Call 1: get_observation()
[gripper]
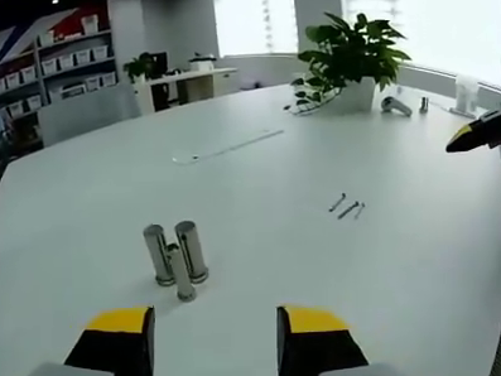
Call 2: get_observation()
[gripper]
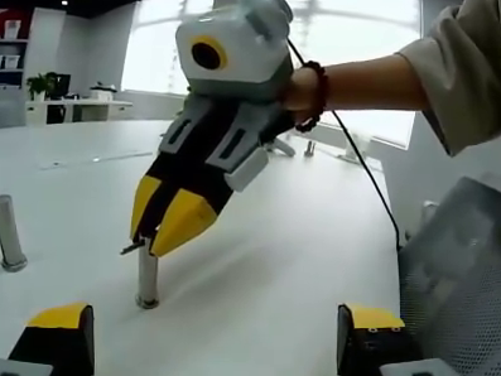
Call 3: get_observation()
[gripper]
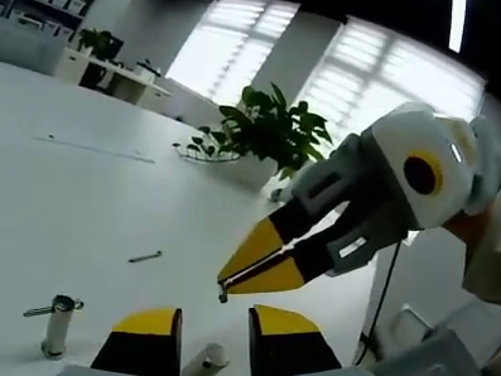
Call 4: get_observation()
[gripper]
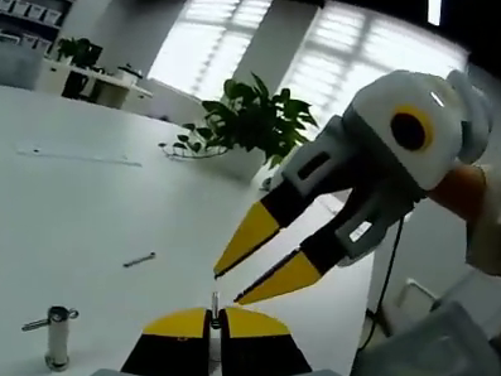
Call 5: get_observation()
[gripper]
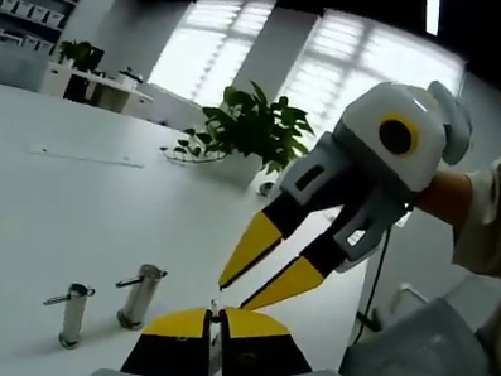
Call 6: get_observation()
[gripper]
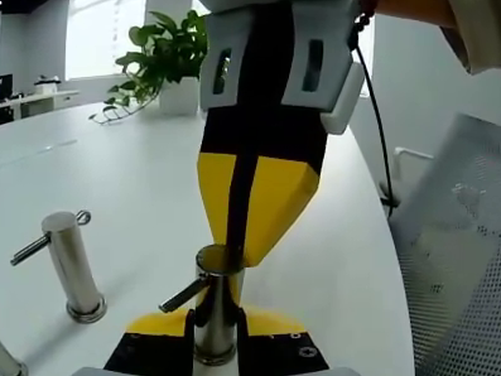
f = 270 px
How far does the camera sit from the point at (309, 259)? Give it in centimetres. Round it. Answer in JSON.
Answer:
{"answer_cm": 21}
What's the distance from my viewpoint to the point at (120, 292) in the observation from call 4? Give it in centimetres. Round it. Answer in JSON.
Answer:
{"answer_cm": 23}
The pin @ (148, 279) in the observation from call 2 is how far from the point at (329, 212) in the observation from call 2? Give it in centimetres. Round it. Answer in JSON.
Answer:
{"answer_cm": 38}
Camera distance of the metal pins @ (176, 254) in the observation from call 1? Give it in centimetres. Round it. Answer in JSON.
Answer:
{"answer_cm": 22}
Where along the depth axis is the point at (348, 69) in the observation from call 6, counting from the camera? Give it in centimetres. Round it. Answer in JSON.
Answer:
{"answer_cm": 10}
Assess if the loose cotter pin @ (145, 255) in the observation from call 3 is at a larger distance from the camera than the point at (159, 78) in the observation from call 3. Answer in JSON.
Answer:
{"answer": false}
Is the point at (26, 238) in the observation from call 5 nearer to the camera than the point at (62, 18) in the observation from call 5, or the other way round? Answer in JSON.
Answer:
{"answer": "point at (26, 238) in the observation from call 5"}
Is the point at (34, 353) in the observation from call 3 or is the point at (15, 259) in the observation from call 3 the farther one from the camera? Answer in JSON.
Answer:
{"answer": "point at (15, 259) in the observation from call 3"}
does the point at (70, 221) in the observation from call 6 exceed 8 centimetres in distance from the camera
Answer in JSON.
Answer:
{"answer": true}
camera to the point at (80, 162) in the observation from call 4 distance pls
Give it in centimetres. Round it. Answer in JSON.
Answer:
{"answer_cm": 43}
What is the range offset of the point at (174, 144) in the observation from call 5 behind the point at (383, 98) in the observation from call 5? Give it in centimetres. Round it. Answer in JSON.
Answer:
{"answer_cm": 93}
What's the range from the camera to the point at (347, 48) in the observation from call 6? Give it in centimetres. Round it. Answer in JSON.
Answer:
{"answer_cm": 9}
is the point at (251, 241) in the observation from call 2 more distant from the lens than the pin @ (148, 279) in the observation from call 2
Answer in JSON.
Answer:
{"answer": true}
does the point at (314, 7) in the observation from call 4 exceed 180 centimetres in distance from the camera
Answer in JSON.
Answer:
{"answer": true}
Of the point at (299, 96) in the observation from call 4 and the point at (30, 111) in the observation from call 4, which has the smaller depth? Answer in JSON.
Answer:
{"answer": "point at (30, 111) in the observation from call 4"}
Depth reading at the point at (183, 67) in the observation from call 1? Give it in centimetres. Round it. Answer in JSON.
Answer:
{"answer_cm": 491}
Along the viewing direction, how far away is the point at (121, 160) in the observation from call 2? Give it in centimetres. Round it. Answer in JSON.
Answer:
{"answer_cm": 53}
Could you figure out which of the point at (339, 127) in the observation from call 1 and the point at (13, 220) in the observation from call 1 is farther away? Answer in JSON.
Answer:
{"answer": "point at (339, 127) in the observation from call 1"}
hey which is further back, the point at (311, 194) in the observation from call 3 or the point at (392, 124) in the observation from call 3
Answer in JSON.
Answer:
{"answer": "point at (311, 194) in the observation from call 3"}
